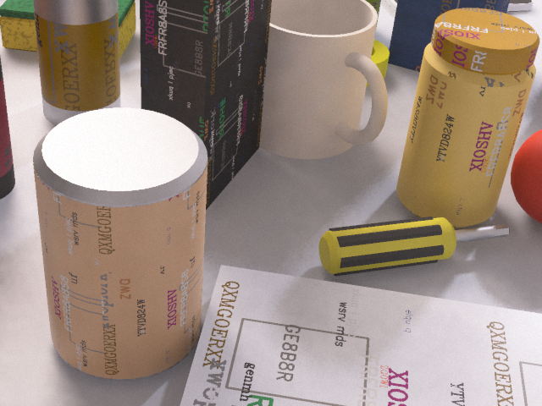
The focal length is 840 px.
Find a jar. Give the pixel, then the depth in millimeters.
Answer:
(467, 114), 466 millimeters

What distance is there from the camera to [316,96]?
0.540 m

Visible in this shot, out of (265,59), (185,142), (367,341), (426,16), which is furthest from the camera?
(426,16)

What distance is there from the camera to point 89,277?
358 mm

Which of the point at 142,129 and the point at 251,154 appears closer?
the point at 142,129

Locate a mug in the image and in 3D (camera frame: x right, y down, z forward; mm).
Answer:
(320, 79), at (31, -78, 532)

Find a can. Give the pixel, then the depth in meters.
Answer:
(122, 239), 0.345 meters

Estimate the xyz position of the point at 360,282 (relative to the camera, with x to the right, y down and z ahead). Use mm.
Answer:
(50, 45, 470)

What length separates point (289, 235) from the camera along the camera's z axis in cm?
49.9

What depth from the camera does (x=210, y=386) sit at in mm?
376

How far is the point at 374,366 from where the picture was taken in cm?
39.4

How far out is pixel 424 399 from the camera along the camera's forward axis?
38.0 cm

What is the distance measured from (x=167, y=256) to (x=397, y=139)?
281 millimetres

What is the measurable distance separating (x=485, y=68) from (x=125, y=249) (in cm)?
22.2

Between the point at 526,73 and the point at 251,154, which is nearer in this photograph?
the point at 526,73

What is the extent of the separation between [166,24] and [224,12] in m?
0.032

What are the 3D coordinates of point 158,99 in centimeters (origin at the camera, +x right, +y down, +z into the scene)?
(-6.3, -5.8, 47.1)

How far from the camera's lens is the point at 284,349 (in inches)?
15.69

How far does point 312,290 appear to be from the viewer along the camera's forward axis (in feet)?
1.423

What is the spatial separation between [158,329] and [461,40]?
222 millimetres

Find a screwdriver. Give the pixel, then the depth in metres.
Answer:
(395,244), 0.467 metres
